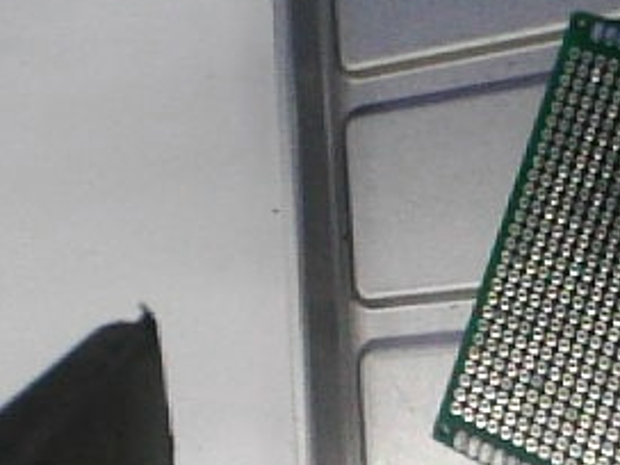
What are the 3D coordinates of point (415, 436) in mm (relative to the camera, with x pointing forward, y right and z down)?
(211, 20, 37)

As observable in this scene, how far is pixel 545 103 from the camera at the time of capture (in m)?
0.198

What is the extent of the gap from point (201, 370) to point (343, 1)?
0.265 ft

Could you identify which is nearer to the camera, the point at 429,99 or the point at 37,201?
the point at 429,99

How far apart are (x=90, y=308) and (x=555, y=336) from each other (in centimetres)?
10.8

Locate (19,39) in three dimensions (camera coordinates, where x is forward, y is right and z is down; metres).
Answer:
(0.273, -0.068, -0.046)

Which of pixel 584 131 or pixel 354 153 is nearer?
pixel 584 131

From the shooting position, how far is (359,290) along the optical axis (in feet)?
0.717

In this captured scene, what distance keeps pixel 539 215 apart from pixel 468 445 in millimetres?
43

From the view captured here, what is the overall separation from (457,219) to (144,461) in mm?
106

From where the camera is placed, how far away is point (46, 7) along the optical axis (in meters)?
0.269

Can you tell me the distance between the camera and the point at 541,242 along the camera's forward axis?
0.198 metres

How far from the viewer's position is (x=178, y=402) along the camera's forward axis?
244 mm

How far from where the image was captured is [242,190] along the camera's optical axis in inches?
9.36

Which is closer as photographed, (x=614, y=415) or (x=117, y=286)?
(x=614, y=415)

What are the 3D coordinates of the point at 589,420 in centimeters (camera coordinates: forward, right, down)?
(19.3, 4.8, 3.2)

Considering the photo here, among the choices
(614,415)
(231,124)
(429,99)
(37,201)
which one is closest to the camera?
(614,415)

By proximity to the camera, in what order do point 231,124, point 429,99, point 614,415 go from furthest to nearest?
point 231,124 → point 429,99 → point 614,415

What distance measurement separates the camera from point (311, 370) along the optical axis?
0.218 metres

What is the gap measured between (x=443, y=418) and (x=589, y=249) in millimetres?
41

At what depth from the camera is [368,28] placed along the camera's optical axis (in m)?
0.220

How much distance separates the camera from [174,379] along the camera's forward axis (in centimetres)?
24.5
